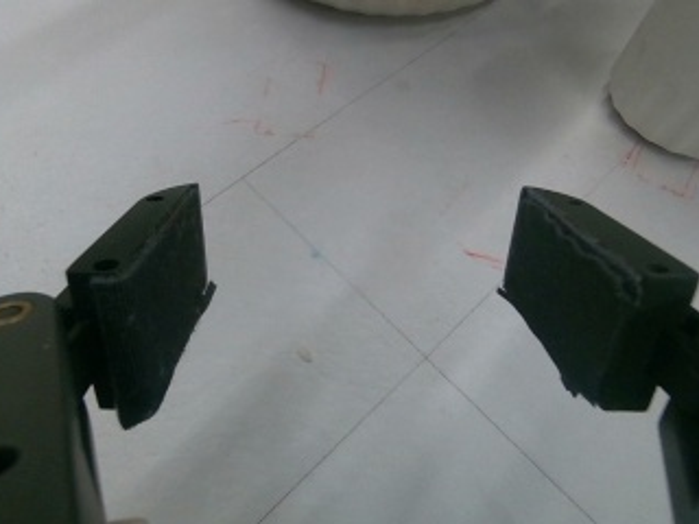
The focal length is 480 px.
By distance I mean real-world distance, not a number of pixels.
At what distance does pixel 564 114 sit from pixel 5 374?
0.21 metres

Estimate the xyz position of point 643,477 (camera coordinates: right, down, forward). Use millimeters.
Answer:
(82, 60, 136)

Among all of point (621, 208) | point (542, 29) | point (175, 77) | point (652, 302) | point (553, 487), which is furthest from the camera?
point (542, 29)

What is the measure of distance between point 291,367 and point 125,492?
0.06 m

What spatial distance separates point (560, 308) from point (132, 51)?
20.5cm

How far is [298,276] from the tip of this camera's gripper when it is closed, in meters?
0.05

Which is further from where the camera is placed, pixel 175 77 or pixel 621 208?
pixel 175 77

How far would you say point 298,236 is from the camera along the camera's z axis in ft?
0.54

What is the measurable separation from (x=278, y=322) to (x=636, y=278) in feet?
0.33

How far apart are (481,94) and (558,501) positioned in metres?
0.15

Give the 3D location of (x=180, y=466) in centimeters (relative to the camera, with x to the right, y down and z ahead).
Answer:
(-4.7, 5.7, 12.9)

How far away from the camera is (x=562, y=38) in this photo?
21.9 cm

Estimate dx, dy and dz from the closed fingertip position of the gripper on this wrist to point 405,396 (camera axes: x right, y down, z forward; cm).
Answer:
(1.7, 4.5, 3.4)

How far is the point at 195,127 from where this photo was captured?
187 mm

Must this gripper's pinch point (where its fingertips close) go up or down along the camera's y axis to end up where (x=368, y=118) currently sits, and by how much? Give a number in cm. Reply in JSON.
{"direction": "up", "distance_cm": 5.3}

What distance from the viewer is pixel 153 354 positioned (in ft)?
0.26

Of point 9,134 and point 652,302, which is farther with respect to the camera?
point 9,134

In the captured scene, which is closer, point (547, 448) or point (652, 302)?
point (652, 302)

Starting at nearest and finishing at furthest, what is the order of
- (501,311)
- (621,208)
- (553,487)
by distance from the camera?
(553,487)
(501,311)
(621,208)

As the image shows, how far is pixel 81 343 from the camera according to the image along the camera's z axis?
73 millimetres

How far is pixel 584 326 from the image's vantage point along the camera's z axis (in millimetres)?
88

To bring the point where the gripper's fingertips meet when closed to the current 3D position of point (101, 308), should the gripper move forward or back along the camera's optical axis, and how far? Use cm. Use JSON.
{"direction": "back", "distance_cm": 3.6}

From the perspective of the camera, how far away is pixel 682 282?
75 mm

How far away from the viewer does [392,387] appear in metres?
0.14

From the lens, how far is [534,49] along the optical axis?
215 millimetres

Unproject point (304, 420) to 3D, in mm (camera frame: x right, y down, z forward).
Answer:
(-13, 46, 137)

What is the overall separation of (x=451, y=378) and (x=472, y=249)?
0.05 m
